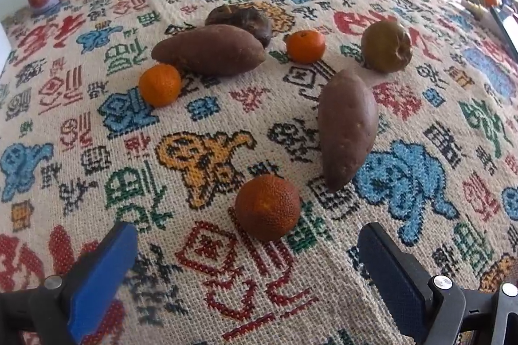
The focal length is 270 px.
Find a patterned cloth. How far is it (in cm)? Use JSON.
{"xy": [222, 330], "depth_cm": 10.6}
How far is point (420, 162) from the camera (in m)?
0.162
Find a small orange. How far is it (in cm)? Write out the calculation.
Location: (161, 82)
Opposite edges: (141, 95), (180, 75)
Span in pixels = √((180 − 141)² + (95 − 75)²) = 44 px
True span ≈ 3.1 cm
Depth = focal length × true span ÷ span in pixels = 270 × 3.1 ÷ 44 = 19.0 cm
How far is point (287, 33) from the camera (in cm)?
25.9
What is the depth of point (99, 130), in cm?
17.9
